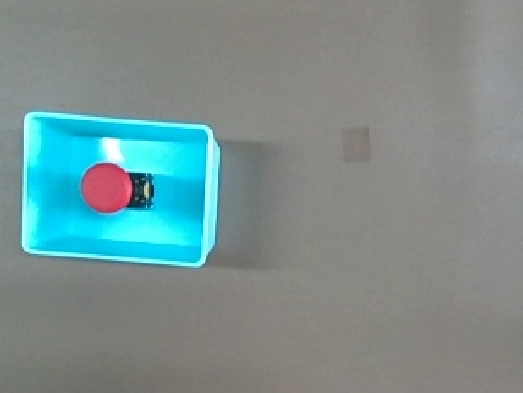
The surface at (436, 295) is 0.000 m above the tabletop.
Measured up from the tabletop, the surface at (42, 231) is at 0.039 m.
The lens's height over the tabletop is 0.581 m.
